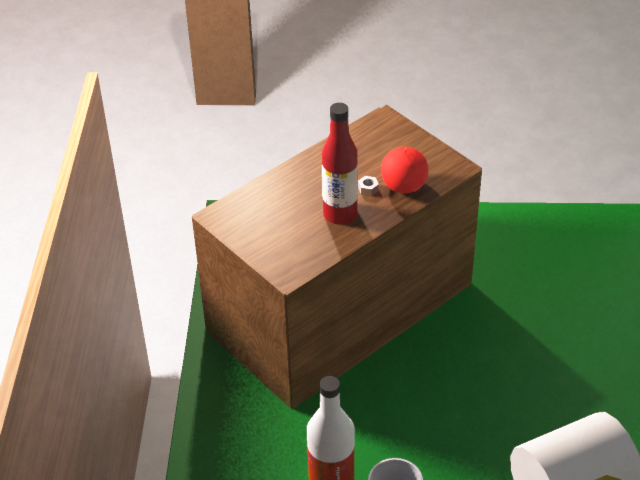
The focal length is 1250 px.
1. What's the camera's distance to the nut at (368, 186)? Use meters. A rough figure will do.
2.2
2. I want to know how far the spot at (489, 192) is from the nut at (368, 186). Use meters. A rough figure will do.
1.4
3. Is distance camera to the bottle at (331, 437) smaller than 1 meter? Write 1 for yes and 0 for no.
0
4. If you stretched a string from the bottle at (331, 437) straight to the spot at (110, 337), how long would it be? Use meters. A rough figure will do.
0.8
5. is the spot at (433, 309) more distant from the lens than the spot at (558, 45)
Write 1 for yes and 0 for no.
0
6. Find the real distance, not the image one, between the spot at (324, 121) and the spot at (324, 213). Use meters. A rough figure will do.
1.7
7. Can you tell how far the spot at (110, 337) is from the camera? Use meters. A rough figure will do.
2.6
